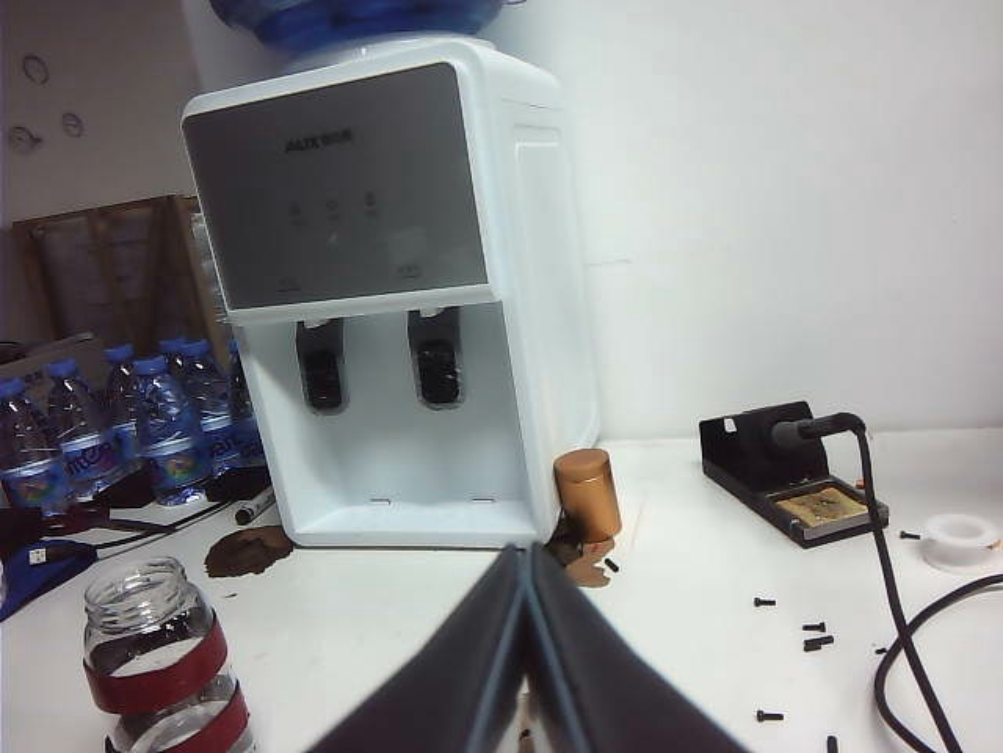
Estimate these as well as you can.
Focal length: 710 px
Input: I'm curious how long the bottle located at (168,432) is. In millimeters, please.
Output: 163 mm.
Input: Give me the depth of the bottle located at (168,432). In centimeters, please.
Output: 78.6 cm.
